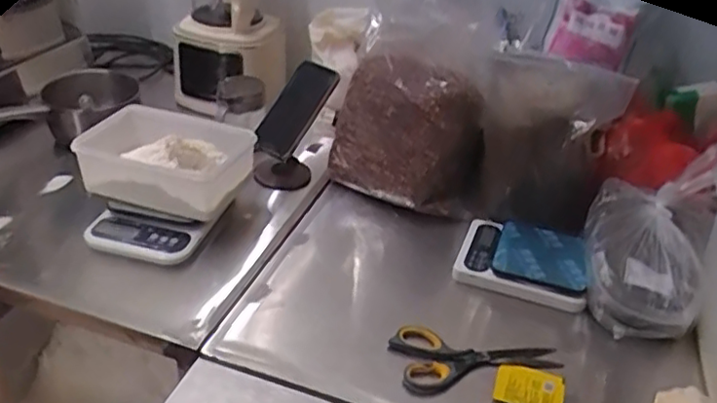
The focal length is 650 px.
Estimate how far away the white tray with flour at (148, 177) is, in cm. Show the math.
Endpoints: (72, 140), (243, 182)
True size ≈ 25.5 cm
Apparent size = √((243 - 72)² + (182 - 140)²) = 176 px
Depth = focal length × true size / apparent size = 650 × 25.5 / 176 = 94.2 cm
